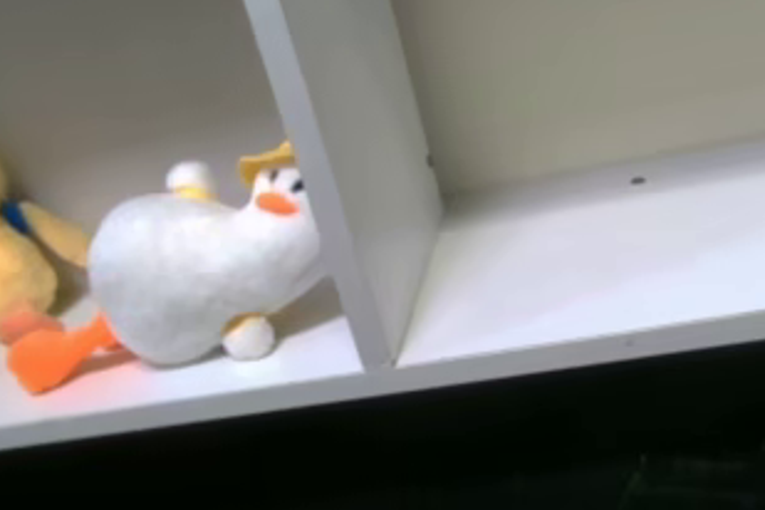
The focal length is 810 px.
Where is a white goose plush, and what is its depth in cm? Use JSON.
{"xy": [201, 263], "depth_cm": 34.0}
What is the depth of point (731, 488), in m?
0.343
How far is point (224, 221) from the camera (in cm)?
34.5
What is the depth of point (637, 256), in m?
0.361
